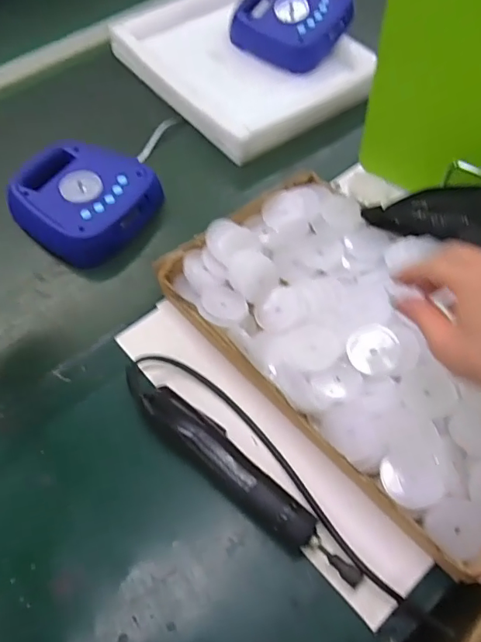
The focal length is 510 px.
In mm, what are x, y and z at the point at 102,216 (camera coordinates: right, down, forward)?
(-168, -126, 615)

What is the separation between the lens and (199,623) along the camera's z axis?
40.8 centimetres

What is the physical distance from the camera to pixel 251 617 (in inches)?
16.11

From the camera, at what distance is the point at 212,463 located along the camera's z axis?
0.45m

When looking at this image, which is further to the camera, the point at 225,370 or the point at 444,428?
the point at 225,370

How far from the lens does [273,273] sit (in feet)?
1.89

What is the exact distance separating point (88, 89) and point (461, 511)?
0.83 meters

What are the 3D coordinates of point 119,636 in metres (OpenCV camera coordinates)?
(-0.098, 0.256, 0.400)

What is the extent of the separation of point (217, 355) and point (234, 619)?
9.84 inches

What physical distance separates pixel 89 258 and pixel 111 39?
43.3 cm

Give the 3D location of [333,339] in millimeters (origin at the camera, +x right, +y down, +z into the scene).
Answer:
(94, 19, 517)

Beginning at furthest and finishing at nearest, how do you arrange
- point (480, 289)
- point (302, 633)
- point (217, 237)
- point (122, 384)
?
point (217, 237), point (122, 384), point (302, 633), point (480, 289)

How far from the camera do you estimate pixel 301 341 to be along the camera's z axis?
1.703 feet

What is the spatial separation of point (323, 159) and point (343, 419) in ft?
1.32

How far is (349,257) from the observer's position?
0.58 m

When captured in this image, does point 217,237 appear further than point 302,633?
Yes

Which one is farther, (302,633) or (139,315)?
(139,315)

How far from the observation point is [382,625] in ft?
1.32

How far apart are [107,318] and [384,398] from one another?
12.44 inches

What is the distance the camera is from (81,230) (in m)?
0.60

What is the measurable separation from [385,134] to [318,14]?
300 mm

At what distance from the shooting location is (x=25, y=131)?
843mm

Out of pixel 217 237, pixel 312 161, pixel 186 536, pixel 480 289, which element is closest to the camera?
pixel 480 289
